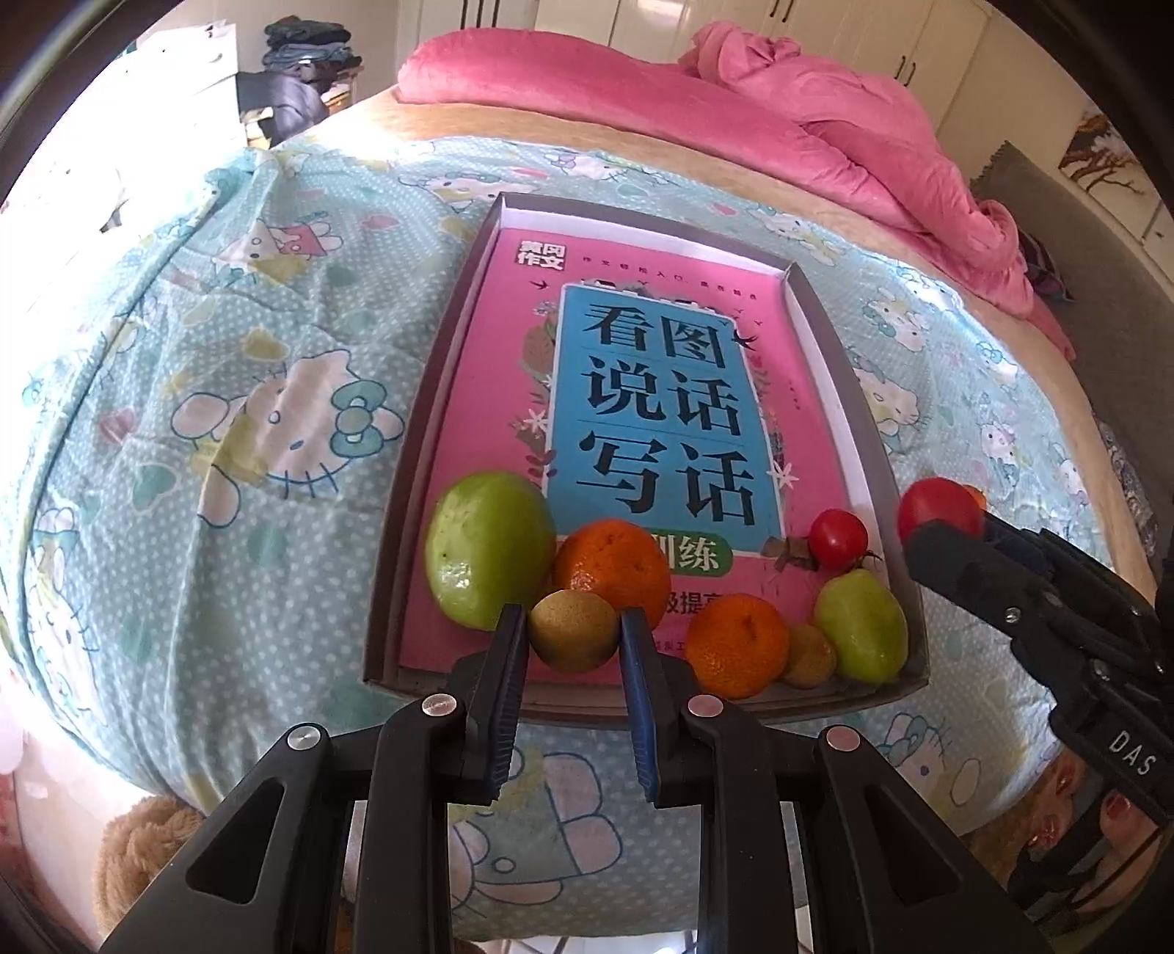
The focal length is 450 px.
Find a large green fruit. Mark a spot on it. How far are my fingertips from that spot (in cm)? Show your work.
Where the fingertips would meet: at (577, 620), depth ≈ 13.1 cm
Large green fruit: at (490, 560), depth ≈ 13.0 cm
Forward = object depth - fingertip depth = 13.0 - 13.1 = -0.1 cm
Right of the fingertips ≈ -2.5 cm
Down from the fingertips ≈ -1.8 cm
Distance = sqrt(forward^2 + right^2 + down^2) = sqrt((-0.1)^2 + (-2.5)^2 + (-1.8)^2) = 3.1 cm
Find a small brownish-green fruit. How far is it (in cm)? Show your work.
Pixel: (574, 630)
Edge pixels: (574, 589), (574, 673)
Size in the image = 673 - 589 = 84 px
Real size ≈ 2.2 cm
Depth = focal length * real size / size in the image = 450 * 2.2 / 84 = 11.8 cm
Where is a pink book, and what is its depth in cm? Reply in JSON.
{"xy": [661, 382], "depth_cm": 22.6}
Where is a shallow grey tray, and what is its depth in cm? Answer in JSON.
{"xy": [412, 470], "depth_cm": 15.9}
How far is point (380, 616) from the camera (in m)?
0.129
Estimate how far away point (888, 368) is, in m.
0.311
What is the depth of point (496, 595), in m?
0.130
